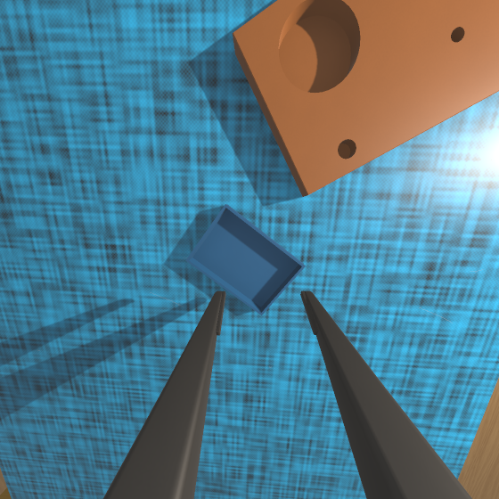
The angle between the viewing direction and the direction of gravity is 12°.
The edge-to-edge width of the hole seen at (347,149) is 1.2 centimeters.
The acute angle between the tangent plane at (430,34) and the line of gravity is 90°.
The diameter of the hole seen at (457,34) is 0.8 centimeters.
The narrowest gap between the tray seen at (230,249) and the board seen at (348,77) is 4.2 centimeters.
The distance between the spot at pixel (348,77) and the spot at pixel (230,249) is 14.4 centimeters.
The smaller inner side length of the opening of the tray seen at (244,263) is 5.5 centimeters.
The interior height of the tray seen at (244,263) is 0.9 centimeters.
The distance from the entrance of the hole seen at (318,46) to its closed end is 1.1 centimeters.
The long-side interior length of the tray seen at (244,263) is 7.8 centimeters.
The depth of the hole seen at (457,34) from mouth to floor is 0.6 centimeters.
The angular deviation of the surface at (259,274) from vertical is 90°.
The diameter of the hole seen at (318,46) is 5.0 centimeters.
